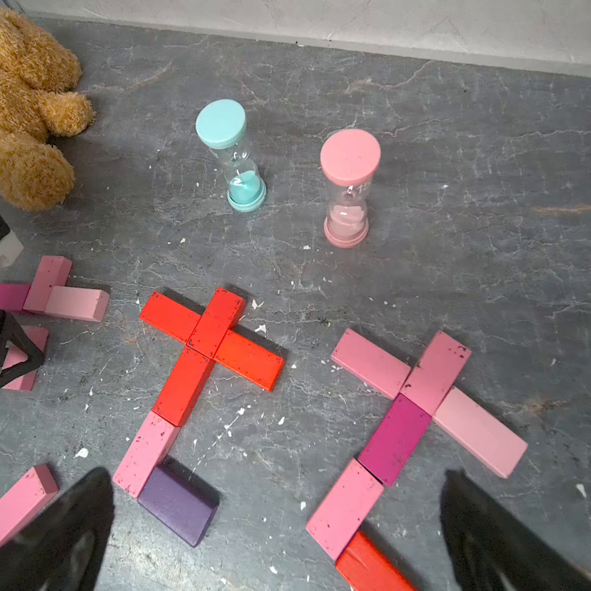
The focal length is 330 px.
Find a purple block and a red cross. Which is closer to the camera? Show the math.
Purple block: pixel (388, 450), depth ≈ 25.4 cm
Red cross: pixel (214, 345), depth ≈ 30.2 cm
Comparison: 25.4 < 30.2
Closer to the camera: purple block
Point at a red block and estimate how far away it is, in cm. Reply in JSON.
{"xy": [178, 397], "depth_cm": 29.3}
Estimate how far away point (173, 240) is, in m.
0.367
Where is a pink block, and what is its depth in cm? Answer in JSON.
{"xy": [34, 491], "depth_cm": 28.8}
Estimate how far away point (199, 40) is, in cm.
47.5
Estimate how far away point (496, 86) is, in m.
0.363
